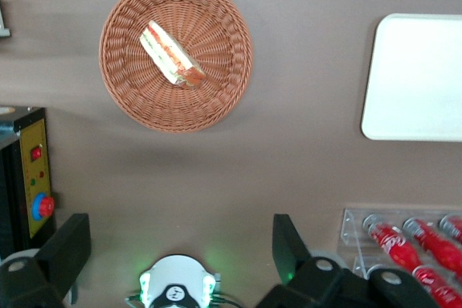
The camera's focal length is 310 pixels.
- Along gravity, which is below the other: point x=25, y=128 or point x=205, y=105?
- point x=205, y=105
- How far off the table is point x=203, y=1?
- about 1.2 inches
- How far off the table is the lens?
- about 25.9 inches
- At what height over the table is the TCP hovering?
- about 20.3 inches
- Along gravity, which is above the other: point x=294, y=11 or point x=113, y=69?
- point x=113, y=69
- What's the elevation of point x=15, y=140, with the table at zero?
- about 5.0 inches
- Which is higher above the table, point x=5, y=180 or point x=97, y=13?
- point x=5, y=180
